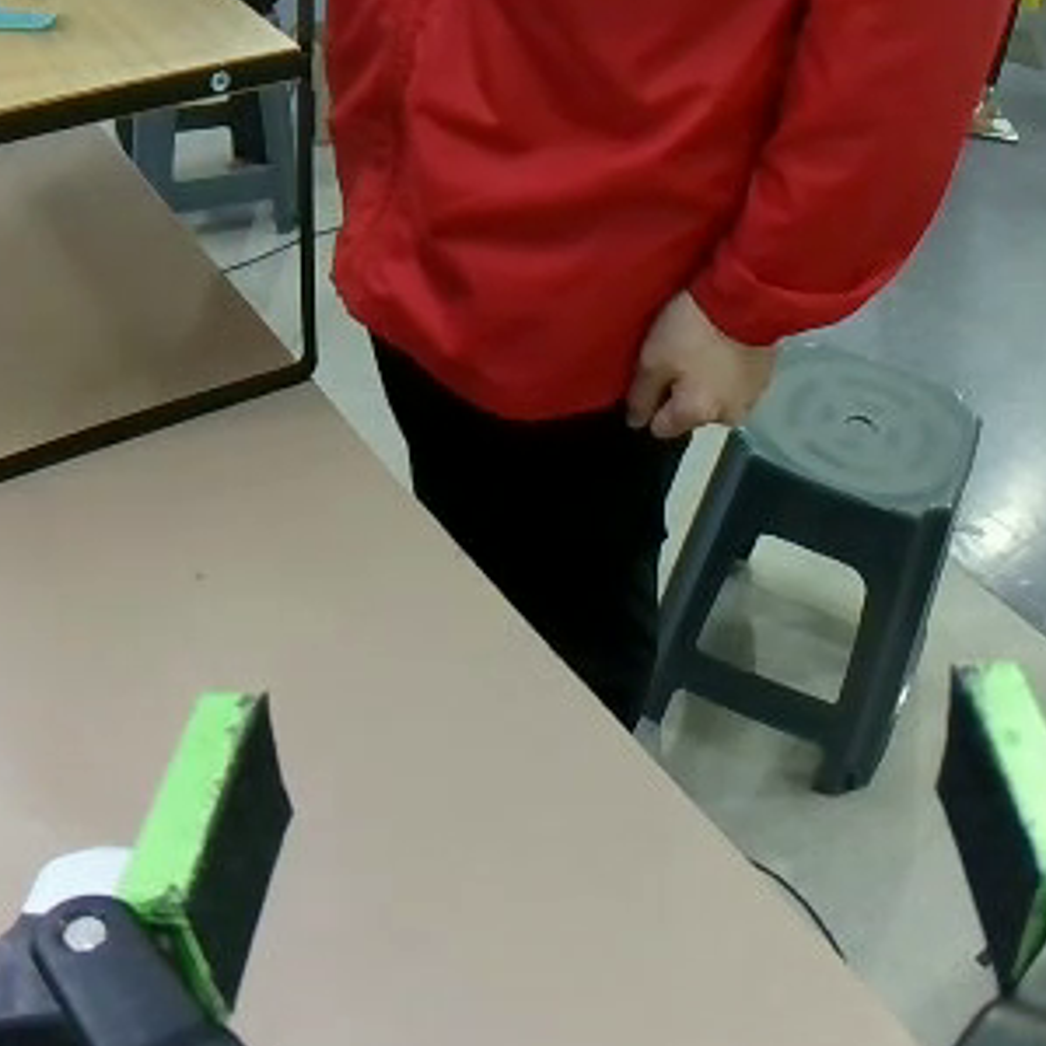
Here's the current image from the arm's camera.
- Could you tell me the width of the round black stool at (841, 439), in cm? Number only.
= 27
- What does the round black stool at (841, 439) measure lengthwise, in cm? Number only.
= 42
